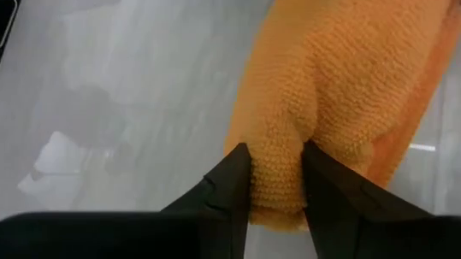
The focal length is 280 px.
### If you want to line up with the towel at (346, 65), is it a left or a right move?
right

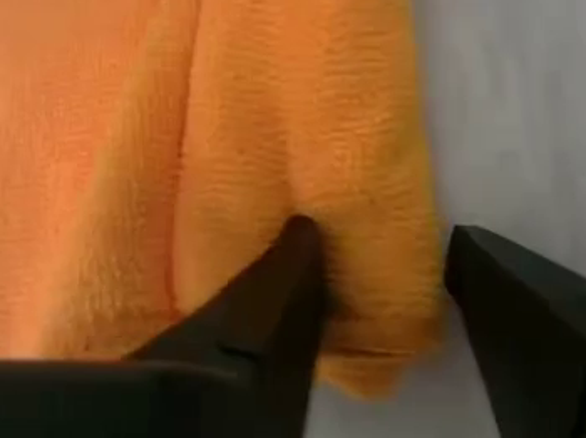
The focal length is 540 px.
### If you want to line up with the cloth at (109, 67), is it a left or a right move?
left

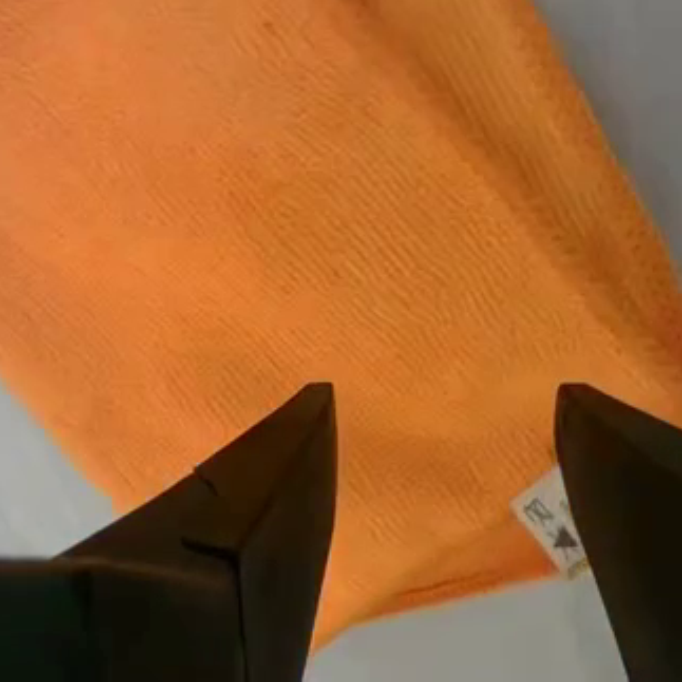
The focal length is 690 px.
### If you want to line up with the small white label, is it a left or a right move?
right

